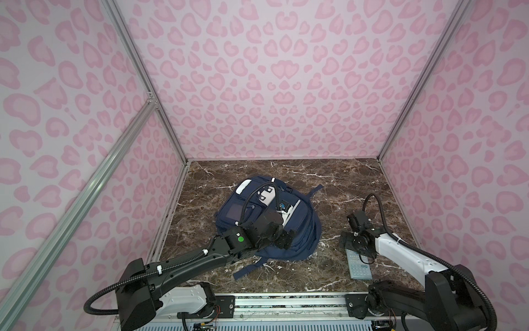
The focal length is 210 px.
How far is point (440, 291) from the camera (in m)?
0.415
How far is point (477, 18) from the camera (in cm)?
68.0
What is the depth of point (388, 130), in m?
1.126
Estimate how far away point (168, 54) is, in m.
0.834
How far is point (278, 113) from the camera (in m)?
1.046
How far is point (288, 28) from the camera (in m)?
0.779
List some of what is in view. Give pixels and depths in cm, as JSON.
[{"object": "aluminium diagonal frame bar", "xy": [111, 152], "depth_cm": 71.0}, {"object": "aluminium front rail frame", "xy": [265, 309], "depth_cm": 74.9}]
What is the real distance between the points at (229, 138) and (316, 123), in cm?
48.3
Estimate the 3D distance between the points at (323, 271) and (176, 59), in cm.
105.1
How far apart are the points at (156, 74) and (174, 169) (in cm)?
50.1
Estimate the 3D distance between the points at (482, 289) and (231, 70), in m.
1.218
